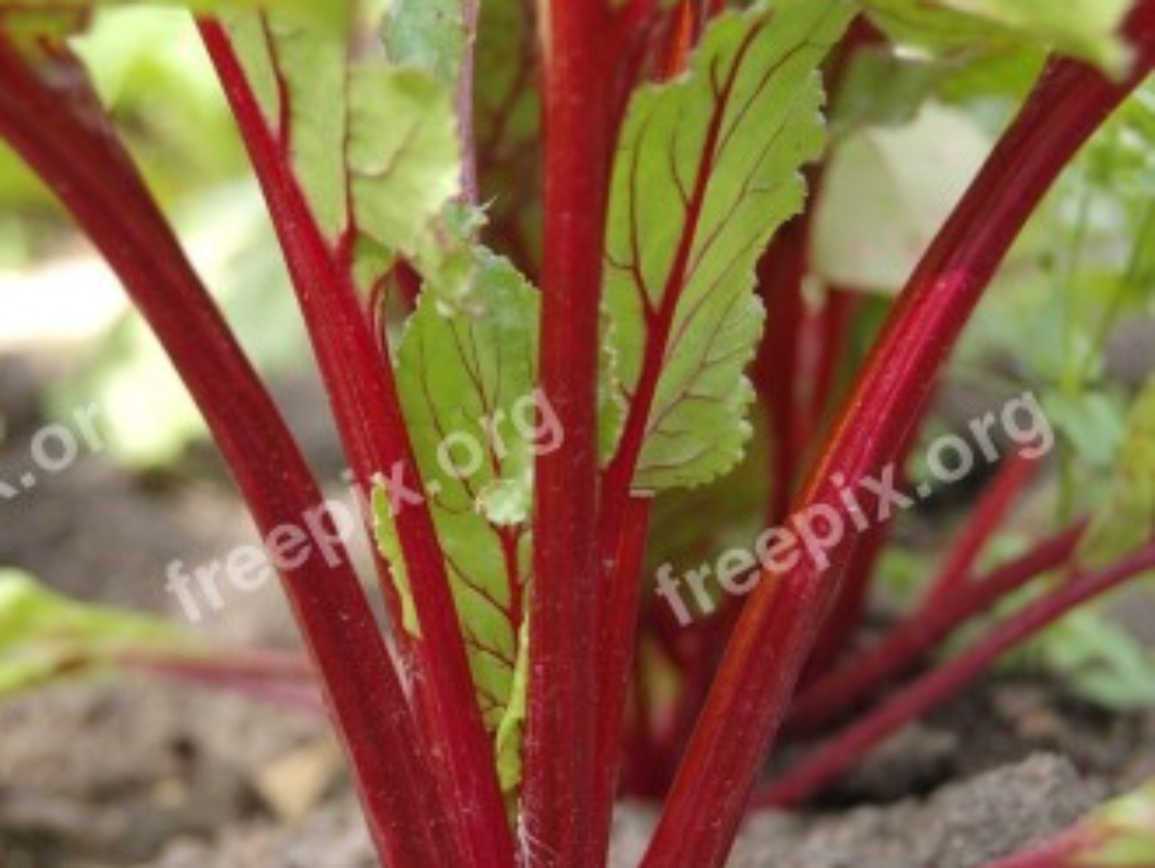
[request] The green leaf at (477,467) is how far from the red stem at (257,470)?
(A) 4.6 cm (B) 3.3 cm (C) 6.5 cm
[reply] A
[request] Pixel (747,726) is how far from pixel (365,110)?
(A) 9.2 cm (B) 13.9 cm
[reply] B
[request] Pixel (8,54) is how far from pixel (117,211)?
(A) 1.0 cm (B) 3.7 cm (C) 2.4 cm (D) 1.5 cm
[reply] B
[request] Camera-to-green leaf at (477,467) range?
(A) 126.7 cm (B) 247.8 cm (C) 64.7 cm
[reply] C
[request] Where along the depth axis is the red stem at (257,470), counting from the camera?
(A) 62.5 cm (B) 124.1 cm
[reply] A
